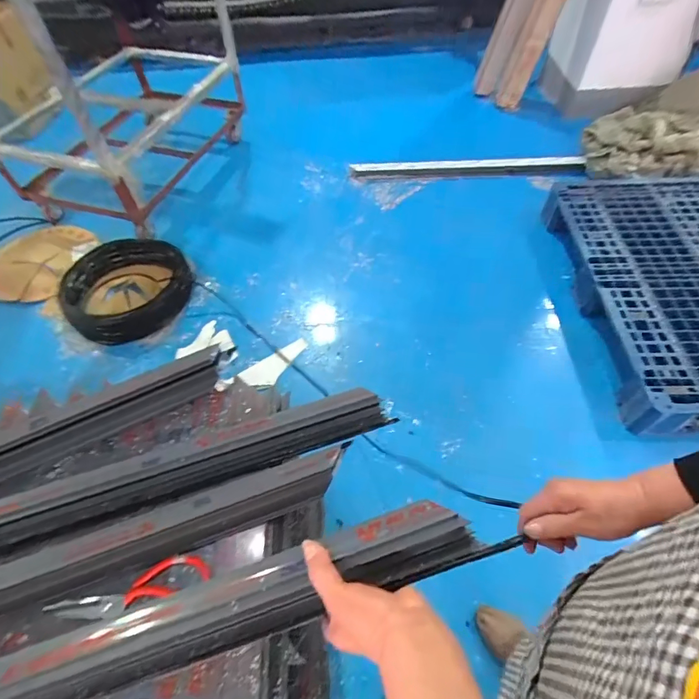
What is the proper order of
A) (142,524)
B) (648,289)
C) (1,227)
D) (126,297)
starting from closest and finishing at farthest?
(142,524), (648,289), (126,297), (1,227)

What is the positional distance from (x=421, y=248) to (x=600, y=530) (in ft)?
5.150

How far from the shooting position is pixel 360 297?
166.4 cm

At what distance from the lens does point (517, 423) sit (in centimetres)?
128.9

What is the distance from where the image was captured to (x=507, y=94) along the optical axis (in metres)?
2.396

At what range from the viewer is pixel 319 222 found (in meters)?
1.826

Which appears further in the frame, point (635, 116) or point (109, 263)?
point (635, 116)

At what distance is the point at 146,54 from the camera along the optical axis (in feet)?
6.398

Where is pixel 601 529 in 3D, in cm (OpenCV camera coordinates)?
(22.7, 16.3, 37.2)

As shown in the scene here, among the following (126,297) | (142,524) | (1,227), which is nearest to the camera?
(142,524)

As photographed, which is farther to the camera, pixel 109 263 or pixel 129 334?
pixel 109 263

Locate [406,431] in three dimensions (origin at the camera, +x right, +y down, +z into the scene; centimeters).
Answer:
(17.6, 25.4, 128.1)

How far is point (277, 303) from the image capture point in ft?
5.260

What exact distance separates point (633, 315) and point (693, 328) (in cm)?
16.9

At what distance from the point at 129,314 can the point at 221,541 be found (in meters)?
1.145

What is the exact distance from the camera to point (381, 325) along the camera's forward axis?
1576mm

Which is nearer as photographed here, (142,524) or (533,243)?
(142,524)

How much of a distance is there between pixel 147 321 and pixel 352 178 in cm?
115.5

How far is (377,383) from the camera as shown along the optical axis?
1394 millimetres

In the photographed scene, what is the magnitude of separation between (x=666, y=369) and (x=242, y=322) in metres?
1.374

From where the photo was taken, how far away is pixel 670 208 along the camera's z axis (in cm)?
160.1

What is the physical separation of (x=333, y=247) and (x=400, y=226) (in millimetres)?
336

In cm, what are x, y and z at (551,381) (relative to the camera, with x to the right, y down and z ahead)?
(65.6, 10.3, 133.6)
